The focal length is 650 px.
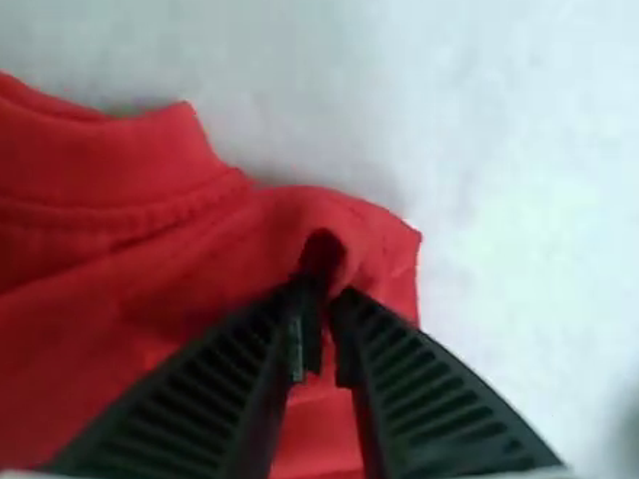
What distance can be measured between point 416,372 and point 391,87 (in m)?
0.053

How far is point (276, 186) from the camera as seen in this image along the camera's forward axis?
0.131m

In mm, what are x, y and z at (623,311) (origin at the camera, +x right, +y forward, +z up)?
(66, 141, -16)

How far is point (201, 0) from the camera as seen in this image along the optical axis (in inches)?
4.63

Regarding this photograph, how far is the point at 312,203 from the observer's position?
0.410 feet

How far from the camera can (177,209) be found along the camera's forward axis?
12.7cm

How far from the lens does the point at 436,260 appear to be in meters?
0.139

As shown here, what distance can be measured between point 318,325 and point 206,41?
5.8cm

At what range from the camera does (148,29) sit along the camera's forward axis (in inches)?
4.77

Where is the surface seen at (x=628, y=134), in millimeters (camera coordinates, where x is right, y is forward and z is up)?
(59, 122, 20)

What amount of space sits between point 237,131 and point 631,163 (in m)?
0.077

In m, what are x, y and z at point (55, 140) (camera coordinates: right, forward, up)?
(-0.047, 0.120, 0.018)

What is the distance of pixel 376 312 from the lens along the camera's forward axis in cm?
12.0

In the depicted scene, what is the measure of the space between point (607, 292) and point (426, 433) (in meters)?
0.068

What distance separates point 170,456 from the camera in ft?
0.289

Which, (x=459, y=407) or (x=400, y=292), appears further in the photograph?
(x=400, y=292)

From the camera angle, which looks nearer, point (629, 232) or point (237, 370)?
point (237, 370)

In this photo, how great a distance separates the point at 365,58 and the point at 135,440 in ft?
0.245

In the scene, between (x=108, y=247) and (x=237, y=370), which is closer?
(x=237, y=370)

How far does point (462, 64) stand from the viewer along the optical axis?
0.119 m

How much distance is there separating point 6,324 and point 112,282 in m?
0.022
